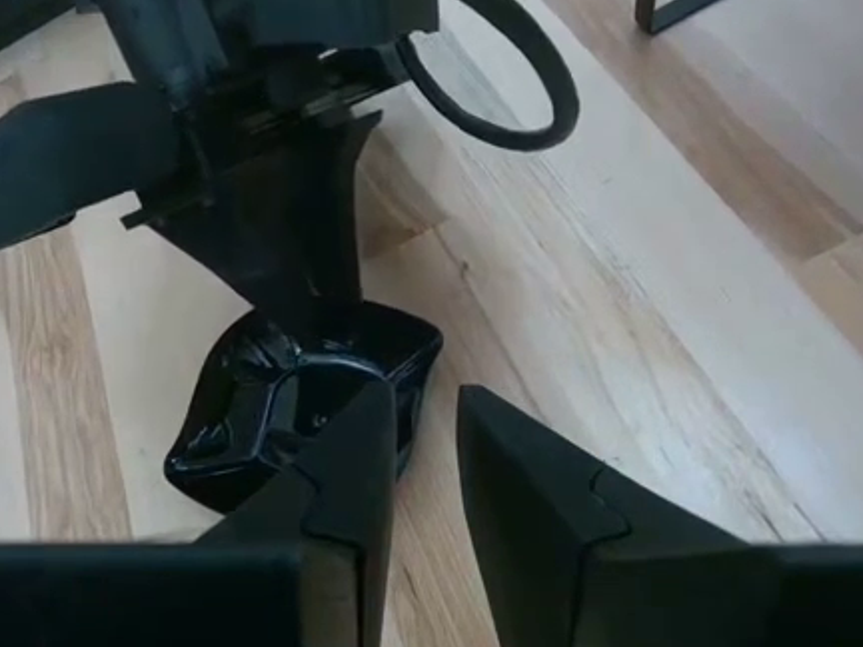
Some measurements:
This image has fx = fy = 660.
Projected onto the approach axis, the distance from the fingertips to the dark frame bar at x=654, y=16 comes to 21.4 cm.
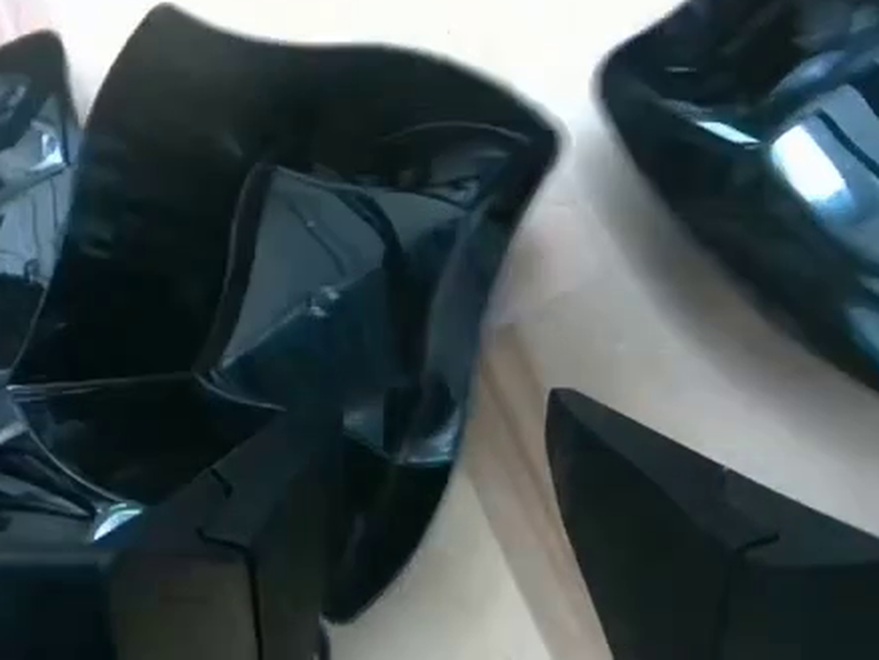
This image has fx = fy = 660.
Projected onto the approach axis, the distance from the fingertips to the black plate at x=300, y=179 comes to 3.9 cm.
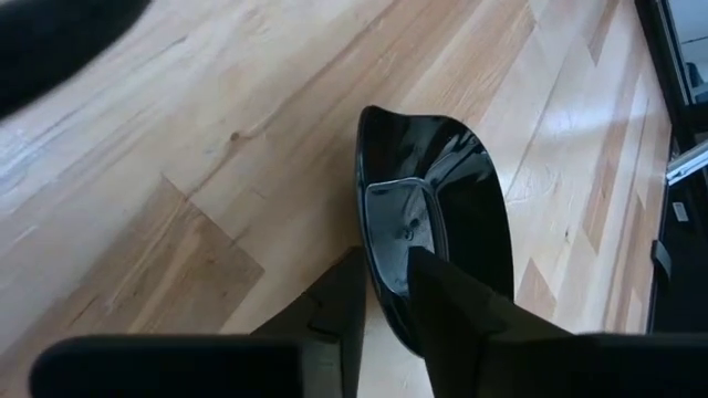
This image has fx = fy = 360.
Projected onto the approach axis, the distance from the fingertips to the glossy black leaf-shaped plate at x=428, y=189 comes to 4.1 cm.
